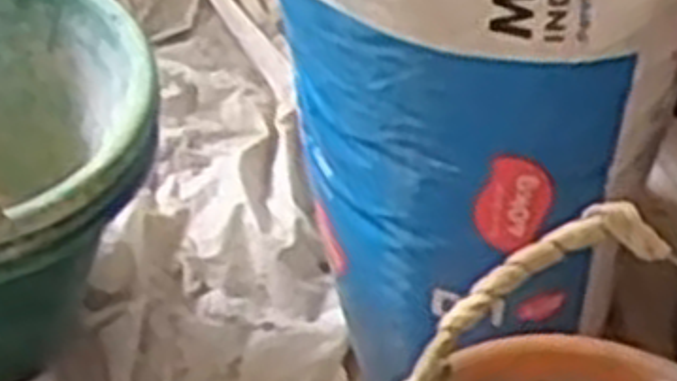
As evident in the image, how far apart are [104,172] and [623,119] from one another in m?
0.281

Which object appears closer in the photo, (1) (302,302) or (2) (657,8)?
(2) (657,8)

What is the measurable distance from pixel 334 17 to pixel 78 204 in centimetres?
17.0

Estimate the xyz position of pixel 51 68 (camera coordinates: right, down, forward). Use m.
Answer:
(-0.187, -0.080, 0.951)

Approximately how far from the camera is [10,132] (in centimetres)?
97.2

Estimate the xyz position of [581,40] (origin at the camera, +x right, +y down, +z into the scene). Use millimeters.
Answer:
(122, -75, 745)

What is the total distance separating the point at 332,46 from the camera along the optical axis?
80.3 cm

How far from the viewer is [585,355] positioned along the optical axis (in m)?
0.775

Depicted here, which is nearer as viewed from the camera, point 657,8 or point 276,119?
point 657,8

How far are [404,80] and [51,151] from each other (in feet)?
1.008

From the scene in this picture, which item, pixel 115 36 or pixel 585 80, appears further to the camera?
pixel 115 36

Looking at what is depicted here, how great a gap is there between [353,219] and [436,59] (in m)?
0.149

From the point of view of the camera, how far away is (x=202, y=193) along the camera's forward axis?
106.4cm

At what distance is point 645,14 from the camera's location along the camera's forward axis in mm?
746

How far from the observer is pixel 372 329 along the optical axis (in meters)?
0.904

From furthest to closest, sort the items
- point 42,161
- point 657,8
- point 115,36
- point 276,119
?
1. point 276,119
2. point 42,161
3. point 115,36
4. point 657,8

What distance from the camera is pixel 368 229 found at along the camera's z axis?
2.830 feet

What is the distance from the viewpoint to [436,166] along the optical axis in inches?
31.10

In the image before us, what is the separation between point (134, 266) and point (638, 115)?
1.215 ft

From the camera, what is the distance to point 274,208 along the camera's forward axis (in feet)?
3.426

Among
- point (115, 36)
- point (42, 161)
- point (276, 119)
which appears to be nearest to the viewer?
point (115, 36)

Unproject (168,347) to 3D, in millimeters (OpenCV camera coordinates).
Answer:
(-112, 104, 961)

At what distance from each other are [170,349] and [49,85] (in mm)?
191
